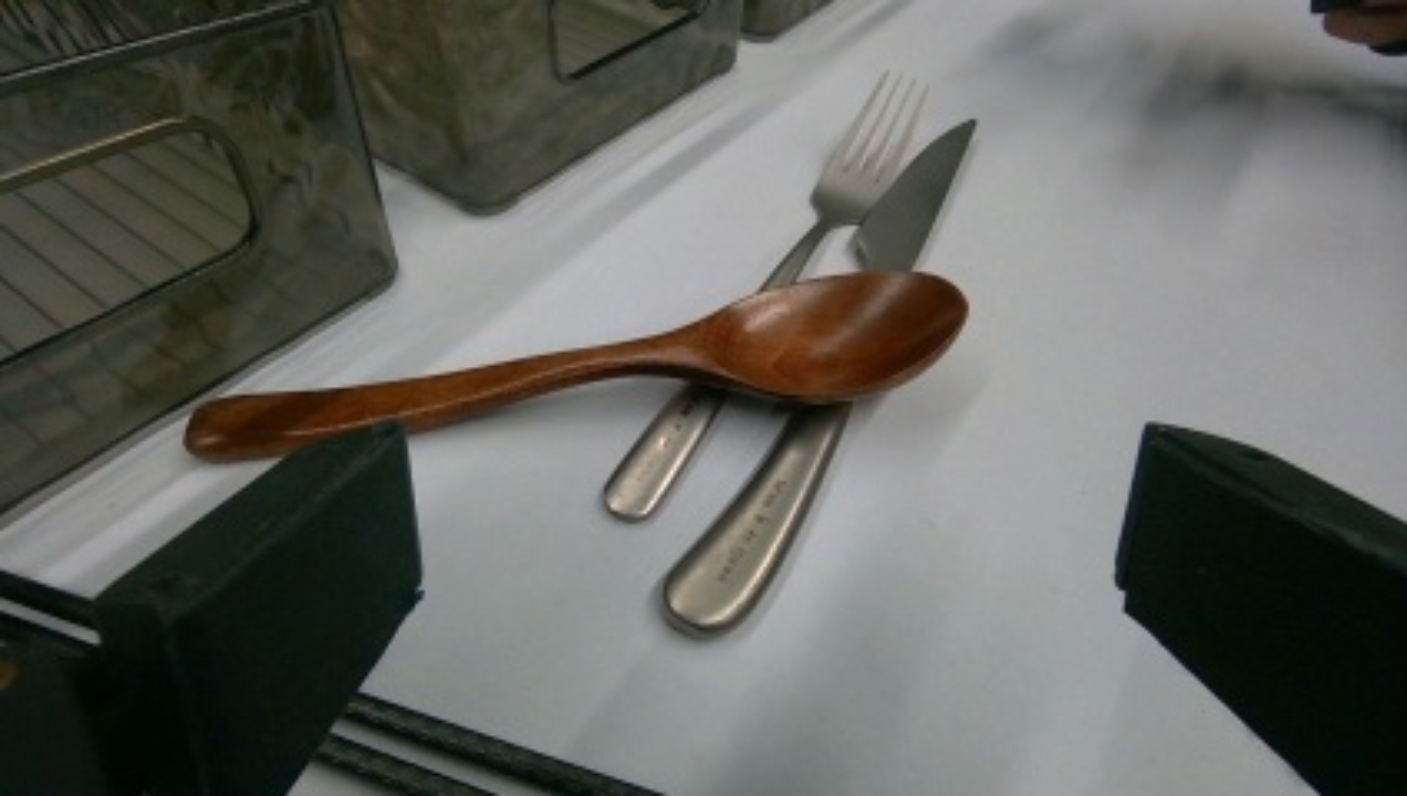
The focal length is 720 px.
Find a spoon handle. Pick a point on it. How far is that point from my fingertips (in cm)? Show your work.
Where the fingertips would meet: at (764, 445), depth ≈ 11.4 cm
Spoon handle: at (247, 426), depth ≈ 16.3 cm
Forward = object depth - fingertip depth = 16.3 - 11.4 = 4.9 cm
Right of the fingertips ≈ -11.3 cm
Down from the fingertips ≈ -0.1 cm
Straight-line distance = sqrt(forward^2 + right^2 + down^2) = sqrt(4.9^2 + (-11.3)^2 + (-0.1)^2) = 12.3 cm
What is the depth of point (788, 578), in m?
0.158
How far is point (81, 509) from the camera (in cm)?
15.2
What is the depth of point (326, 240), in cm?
17.7
